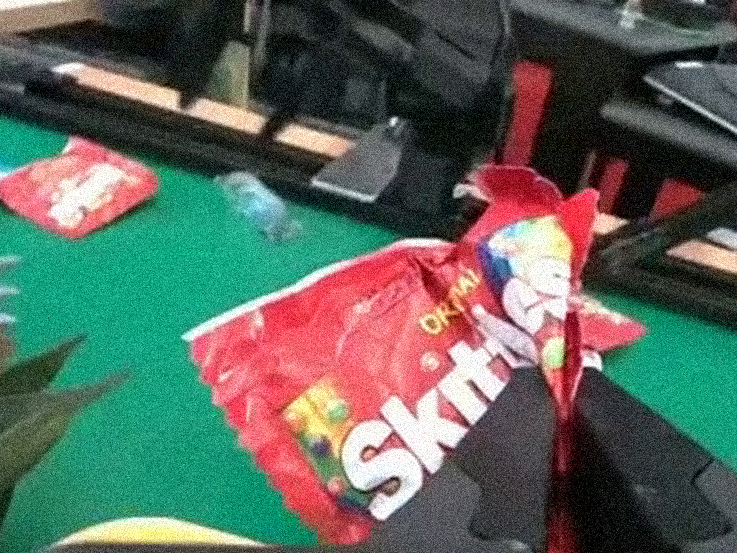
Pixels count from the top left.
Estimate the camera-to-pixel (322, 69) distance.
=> 32.3 centimeters
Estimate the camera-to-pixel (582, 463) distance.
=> 8.3 centimeters
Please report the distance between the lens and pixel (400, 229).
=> 53.1 centimeters
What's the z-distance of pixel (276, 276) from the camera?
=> 45.0 centimeters
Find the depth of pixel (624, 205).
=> 83.9 centimeters
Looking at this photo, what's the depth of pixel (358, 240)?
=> 51.2 centimeters
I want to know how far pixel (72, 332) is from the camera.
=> 37.2 centimeters
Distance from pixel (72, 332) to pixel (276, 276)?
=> 12.1 centimeters
